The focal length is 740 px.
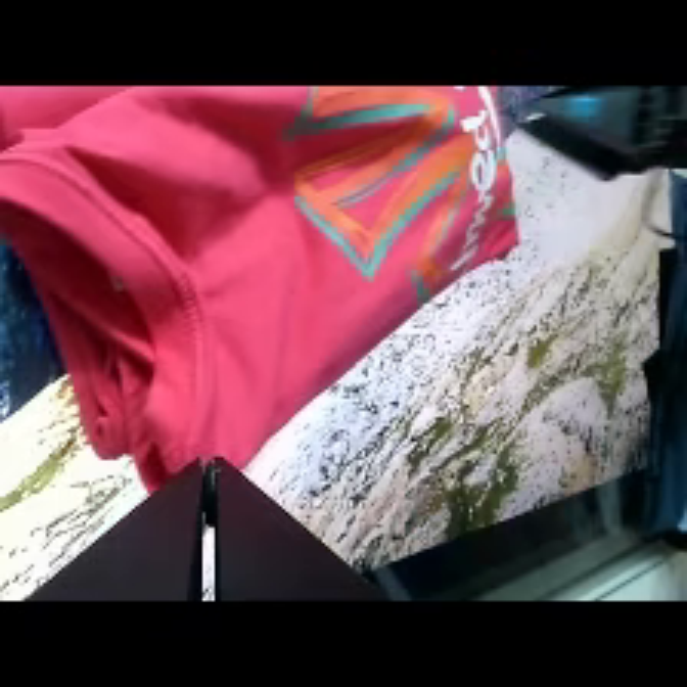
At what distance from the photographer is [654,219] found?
2.277 feet

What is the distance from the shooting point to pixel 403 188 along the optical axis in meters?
0.445

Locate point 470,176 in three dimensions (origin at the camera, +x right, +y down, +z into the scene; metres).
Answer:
(0.098, -0.115, 0.473)

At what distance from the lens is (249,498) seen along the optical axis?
0.138 metres

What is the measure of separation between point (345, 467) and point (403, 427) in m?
0.056

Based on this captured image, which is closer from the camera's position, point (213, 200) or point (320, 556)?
point (320, 556)

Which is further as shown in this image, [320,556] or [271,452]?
[271,452]

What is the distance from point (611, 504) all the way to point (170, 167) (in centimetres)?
52.2

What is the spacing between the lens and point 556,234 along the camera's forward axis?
1.943 ft

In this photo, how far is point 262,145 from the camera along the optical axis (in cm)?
38.9

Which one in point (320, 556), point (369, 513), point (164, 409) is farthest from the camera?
point (369, 513)

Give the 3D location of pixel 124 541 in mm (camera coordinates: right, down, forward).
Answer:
(-31, 29, 116)

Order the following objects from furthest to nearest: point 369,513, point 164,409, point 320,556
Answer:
point 369,513 > point 164,409 > point 320,556

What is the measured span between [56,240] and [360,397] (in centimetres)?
21.4

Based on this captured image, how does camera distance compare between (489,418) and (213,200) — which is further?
(489,418)

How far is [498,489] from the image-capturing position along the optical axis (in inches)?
22.24

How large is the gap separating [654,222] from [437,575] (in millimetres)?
403

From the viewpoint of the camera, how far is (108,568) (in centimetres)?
10.6

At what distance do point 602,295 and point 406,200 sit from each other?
280 millimetres

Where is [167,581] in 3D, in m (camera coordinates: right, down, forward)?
(-0.022, 0.033, 0.107)

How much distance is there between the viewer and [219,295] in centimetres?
35.9

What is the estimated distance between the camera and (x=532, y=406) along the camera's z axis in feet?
1.927

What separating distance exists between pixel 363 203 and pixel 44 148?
18.5cm
